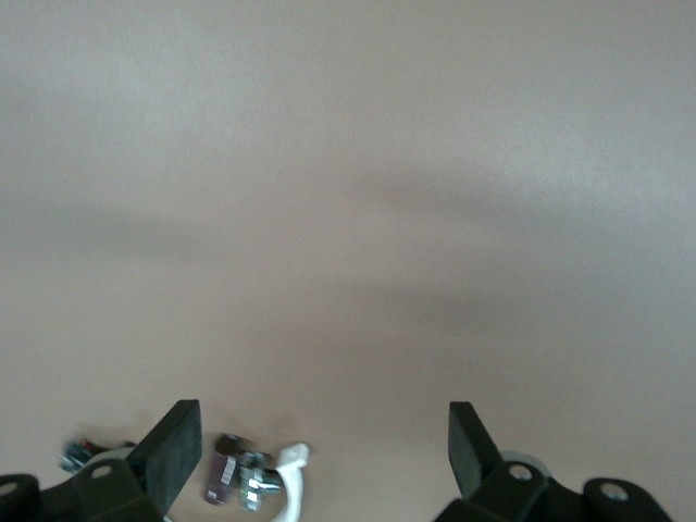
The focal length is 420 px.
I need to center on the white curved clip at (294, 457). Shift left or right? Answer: left
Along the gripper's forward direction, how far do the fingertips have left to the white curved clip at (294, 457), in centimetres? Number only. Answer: 23.3
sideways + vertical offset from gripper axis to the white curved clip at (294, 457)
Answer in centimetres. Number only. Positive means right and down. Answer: (-4.6, 14.6)
